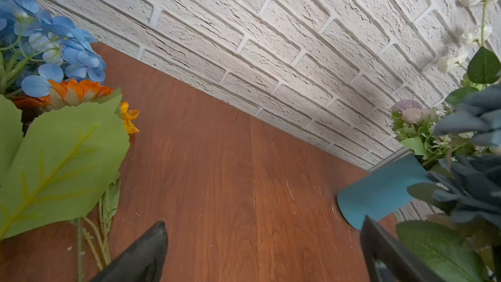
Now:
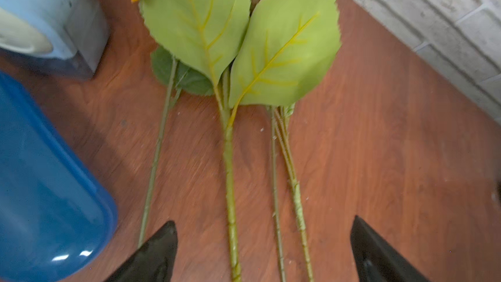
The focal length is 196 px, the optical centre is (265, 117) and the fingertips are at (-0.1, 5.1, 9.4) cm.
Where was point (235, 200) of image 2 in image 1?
out of view
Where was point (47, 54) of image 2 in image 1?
out of view
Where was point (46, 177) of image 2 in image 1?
out of view
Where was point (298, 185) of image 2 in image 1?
out of view
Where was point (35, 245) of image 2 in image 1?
out of view
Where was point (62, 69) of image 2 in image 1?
out of view
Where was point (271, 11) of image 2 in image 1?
[46, 131]
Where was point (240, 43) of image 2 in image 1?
[7, 167]
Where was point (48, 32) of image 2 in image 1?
out of view
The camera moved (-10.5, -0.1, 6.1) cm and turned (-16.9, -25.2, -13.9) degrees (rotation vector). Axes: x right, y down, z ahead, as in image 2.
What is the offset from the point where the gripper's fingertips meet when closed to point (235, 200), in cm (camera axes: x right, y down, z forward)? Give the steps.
Match in image 1: out of view, so can't triangulate
Depth by eye ≈ 20.1 cm
Right of the camera ≈ -3.0 cm
Down from the camera ≈ 8.0 cm
From the fingertips = (right, down, depth) - fingertips = (-3.0, 8.0, 20.1) - (-0.1, 5.1, 9.4) = (-2.9, 2.9, 10.7) cm
If I closed now, would that point be between the fingertips? no
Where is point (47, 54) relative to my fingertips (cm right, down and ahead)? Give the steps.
Match in image 1: out of view, so can't triangulate
Depth by eye ≈ 14.0 cm
Right of the camera ≈ -15.6 cm
Down from the camera ≈ -4.3 cm
From the fingertips = (right, down, depth) - fingertips = (-15.6, -4.3, 14.0) - (-0.1, 5.1, 9.4) = (-15.5, -9.4, 4.6) cm
If I closed now, would that point be between the fingertips? no
